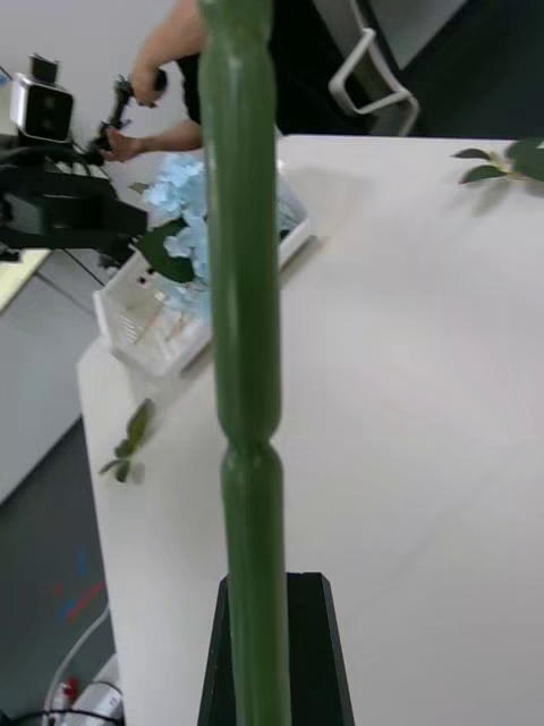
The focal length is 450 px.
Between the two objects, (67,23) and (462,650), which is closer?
(462,650)

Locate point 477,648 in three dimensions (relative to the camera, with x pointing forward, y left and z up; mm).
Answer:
(280, -134, -180)

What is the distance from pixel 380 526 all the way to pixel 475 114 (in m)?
2.21

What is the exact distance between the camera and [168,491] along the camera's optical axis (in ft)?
1.86

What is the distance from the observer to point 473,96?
6.777ft

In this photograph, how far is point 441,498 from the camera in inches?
13.63

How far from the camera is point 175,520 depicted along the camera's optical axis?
20.78 inches

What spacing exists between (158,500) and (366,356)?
0.32m

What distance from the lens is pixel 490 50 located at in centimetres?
219.6

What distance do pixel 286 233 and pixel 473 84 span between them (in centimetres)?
205.1

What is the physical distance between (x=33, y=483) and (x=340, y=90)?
255.5cm

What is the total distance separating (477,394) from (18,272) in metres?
1.95

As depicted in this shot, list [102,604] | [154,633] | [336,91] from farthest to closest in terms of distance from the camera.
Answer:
[102,604] > [336,91] > [154,633]

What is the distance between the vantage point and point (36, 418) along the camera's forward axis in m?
2.55

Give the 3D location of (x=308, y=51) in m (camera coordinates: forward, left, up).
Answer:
(1.141, -0.110, 0.810)

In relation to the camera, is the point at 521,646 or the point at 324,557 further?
the point at 324,557

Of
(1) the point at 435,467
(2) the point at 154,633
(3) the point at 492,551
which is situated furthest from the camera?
(2) the point at 154,633

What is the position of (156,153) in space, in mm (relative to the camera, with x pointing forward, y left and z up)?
(2206, 545, 1051)

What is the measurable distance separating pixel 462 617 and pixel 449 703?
5.0 centimetres

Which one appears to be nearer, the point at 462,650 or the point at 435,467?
the point at 462,650

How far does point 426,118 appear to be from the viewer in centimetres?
221.0

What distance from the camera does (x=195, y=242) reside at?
2.068 feet

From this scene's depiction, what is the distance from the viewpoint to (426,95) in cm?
234.4
